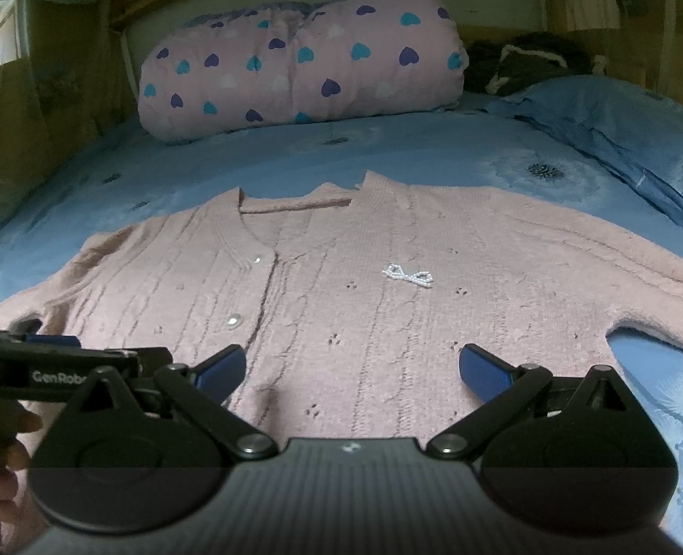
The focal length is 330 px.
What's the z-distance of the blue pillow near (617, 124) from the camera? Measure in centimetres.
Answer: 35 centimetres
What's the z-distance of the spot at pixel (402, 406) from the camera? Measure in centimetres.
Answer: 15 centimetres
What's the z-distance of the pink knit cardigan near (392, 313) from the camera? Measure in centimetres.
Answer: 20 centimetres
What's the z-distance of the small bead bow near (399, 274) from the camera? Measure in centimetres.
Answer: 23 centimetres
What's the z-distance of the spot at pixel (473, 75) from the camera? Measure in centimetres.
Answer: 91 centimetres
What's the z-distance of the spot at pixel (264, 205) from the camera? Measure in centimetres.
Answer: 35 centimetres
